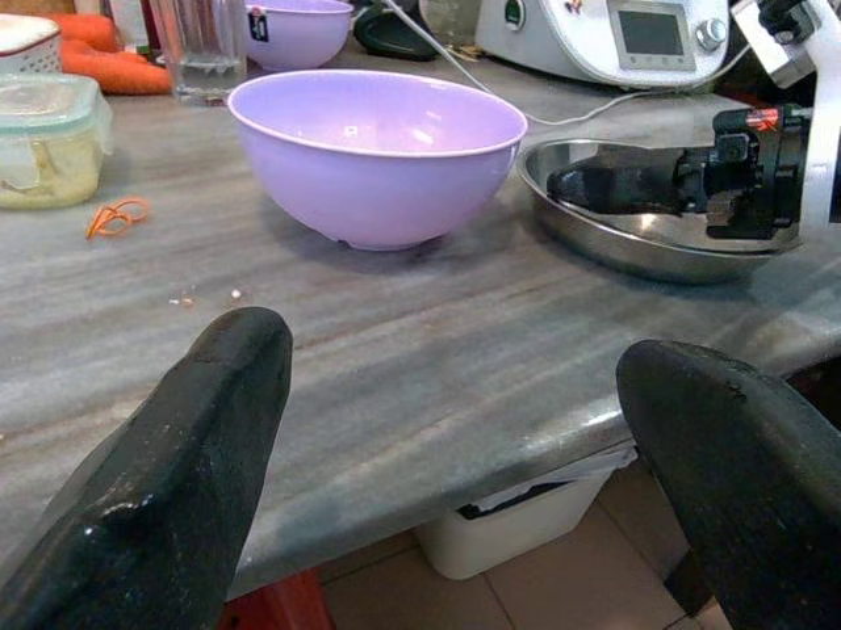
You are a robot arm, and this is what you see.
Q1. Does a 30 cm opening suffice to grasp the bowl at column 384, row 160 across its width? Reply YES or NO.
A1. YES

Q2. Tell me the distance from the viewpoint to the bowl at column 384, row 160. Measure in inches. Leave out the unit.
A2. 8.1

